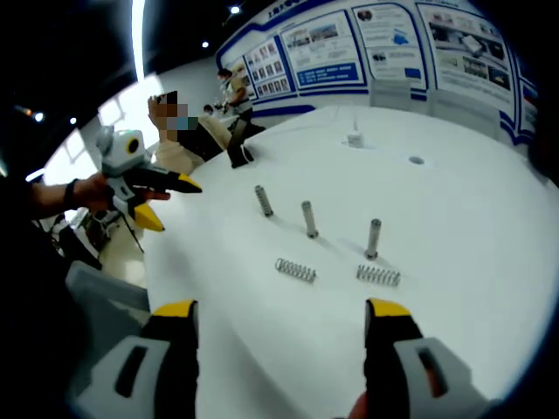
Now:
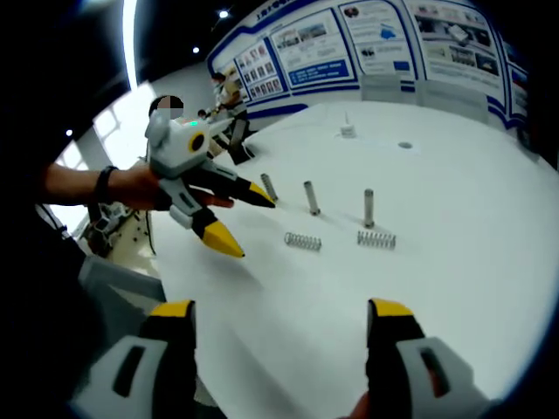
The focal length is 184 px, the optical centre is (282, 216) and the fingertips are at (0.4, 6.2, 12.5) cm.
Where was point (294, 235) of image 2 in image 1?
[287, 262]
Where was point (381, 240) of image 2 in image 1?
[383, 276]
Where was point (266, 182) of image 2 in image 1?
[261, 196]
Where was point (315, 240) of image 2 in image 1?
[309, 271]
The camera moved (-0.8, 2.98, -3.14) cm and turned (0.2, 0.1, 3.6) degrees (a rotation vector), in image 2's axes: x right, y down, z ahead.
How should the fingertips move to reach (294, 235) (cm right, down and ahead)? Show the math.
Match in image 1: (287, 262)
Lens distortion: small
Without the rotation = (287, 262) rotated by (-0.2, -0.1, -3.6) degrees = (290, 262)
Disparity in y = 262 - 235 = 27 px
Pixels from centre = 262 - 216 = 46 px
Depth = (focal length * move down - pixels from centre * move ahead) / disparity = (184 * 2.98 - 46 * (-3.14)) / 27 = (548.32 - (-144.44)) / 27 = 692.76 / 27 = 25.7 cm
Right of the camera = (x - centre x) * depth / focal length = (294 - 282) * 25.7 / 184 = 1.7 cm
Down from the camera = (y - centre y) * depth / focal length = (235 - 216) * 25.7 / 184 = 2.7 cm
From the fingertips = (right, down, depth) - fingertips = (1.7, 2.7, 25.7) - (0.4, 6.2, 12.5) = (1.3, -3.5, 13.2) cm
Is that point where the fingertips would close? no
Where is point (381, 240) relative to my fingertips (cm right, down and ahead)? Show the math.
Match in image 1: (383, 276)
Lens distortion: too large to triangulate
Depth ~ 20.2 cm
Right of the camera ~ 12.2 cm
Down from the camera ~ 3.0 cm
From the fingertips = (right, down, depth) - fingertips = (12.2, 3.0, 20.2) - (0.4, 6.2, 12.5) = (11.8, -3.2, 7.7) cm
Is that point where the fingertips would close? no
